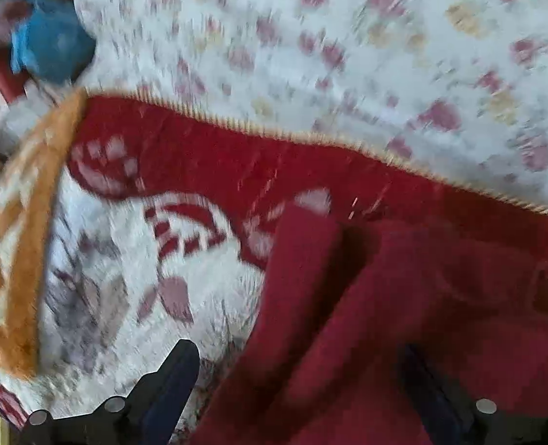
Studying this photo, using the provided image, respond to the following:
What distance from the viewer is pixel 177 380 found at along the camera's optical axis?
87 millimetres

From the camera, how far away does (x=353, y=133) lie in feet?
0.809

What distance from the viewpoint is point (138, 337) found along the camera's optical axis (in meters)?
0.234

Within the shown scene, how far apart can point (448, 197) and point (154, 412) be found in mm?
228

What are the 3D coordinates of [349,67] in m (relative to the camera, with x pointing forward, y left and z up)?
(0.208, -0.056, 0.125)

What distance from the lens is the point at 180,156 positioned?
0.314m

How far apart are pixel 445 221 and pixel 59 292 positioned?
0.376 meters

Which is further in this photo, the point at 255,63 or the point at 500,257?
the point at 255,63

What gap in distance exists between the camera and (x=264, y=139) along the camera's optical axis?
0.296m

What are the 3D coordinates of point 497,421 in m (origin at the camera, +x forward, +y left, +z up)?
(0.050, -0.060, -0.052)

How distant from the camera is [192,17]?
10.44 inches

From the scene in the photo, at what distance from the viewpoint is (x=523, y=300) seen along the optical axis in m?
0.121

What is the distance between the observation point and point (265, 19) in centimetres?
22.5

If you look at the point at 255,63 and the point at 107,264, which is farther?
the point at 107,264

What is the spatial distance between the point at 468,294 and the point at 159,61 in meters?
0.415

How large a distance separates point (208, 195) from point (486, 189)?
0.253 m

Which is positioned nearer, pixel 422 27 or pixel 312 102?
pixel 422 27

